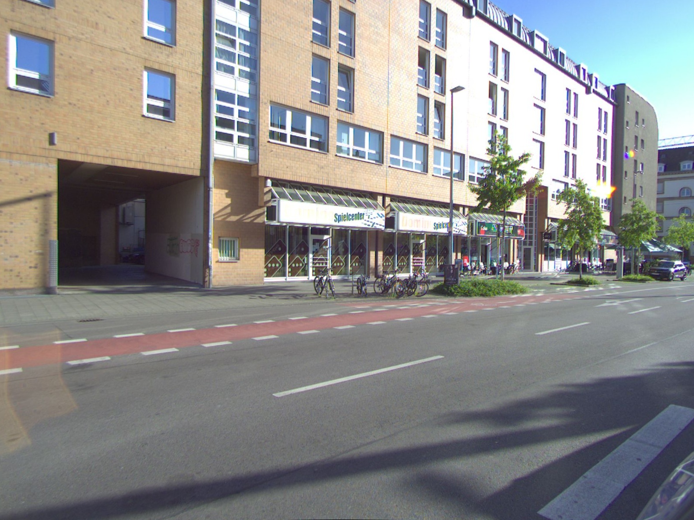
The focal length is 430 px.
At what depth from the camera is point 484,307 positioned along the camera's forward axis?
13.2 metres

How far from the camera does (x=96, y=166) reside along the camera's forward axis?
52.6 feet

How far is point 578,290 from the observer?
21479mm

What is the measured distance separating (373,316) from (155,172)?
1146 cm

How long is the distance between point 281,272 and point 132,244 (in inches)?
855

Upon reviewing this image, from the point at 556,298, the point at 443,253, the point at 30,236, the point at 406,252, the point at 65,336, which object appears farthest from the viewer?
the point at 443,253

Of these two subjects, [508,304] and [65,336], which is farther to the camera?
[508,304]

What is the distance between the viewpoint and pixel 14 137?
13245 millimetres

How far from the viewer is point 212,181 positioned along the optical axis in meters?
17.8

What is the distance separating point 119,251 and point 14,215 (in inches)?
938

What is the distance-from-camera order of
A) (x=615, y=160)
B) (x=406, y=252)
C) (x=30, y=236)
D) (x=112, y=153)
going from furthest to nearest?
(x=615, y=160) > (x=406, y=252) > (x=112, y=153) > (x=30, y=236)

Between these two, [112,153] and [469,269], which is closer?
[112,153]

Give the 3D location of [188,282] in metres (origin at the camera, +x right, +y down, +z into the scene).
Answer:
(-6.37, 0.89, 17.30)

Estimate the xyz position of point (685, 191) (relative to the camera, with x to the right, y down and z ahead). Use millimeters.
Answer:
(55795, -10830, 71192)

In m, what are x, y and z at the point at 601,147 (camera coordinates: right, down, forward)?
(26.22, -11.14, 44.48)

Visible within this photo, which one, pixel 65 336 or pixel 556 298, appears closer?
pixel 65 336

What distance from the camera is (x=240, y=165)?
62.0 ft

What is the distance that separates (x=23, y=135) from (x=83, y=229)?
17090mm

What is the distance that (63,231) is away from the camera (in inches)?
1007

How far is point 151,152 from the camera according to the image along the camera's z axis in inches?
625

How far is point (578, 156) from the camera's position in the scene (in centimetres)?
4056

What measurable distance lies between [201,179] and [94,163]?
3808 millimetres

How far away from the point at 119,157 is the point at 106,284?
14.9 ft
